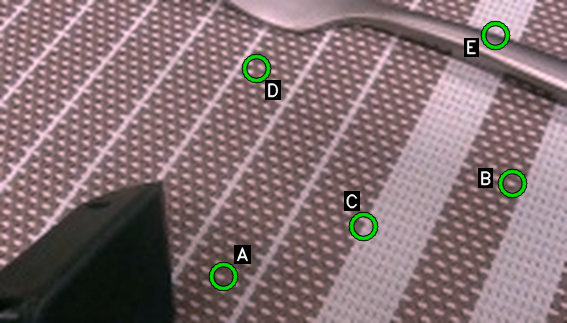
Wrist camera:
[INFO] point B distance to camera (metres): 0.106
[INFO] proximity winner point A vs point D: point A
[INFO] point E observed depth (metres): 0.117
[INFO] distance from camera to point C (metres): 0.106
